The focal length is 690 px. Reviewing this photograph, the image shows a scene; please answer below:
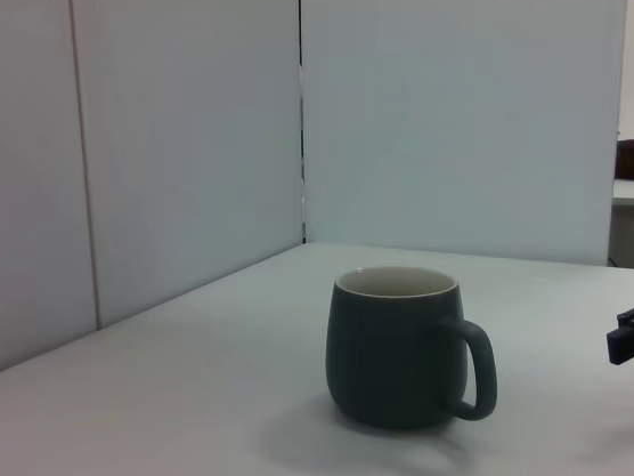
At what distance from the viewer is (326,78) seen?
928 millimetres

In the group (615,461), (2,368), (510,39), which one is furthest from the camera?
(510,39)

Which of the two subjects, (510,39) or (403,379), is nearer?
(403,379)

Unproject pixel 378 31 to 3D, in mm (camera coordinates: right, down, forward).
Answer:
(77, -261, 883)

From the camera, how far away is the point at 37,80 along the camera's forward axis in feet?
1.813

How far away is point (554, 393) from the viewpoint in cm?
48.8

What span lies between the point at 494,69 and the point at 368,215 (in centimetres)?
24.7

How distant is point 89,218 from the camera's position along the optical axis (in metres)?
0.615

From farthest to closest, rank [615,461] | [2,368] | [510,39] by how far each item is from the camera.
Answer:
[510,39], [2,368], [615,461]

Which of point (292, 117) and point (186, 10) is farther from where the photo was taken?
point (292, 117)

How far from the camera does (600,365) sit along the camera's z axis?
0.531 meters

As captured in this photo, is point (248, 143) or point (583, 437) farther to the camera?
point (248, 143)

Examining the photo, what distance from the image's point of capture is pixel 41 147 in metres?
0.561

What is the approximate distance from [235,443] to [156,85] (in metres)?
0.386

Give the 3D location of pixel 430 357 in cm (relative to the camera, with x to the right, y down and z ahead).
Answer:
(6.9, 7.3, 42.2)

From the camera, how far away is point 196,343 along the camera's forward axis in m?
0.600

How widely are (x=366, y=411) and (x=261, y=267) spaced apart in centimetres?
43.2

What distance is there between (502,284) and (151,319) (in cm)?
37.0

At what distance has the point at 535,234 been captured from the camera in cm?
84.9

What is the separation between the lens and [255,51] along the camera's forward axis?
0.830m

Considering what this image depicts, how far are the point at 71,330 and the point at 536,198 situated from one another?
54.6cm

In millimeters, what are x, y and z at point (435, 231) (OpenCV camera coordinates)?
(154, -9, 906)

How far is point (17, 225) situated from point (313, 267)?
379 mm
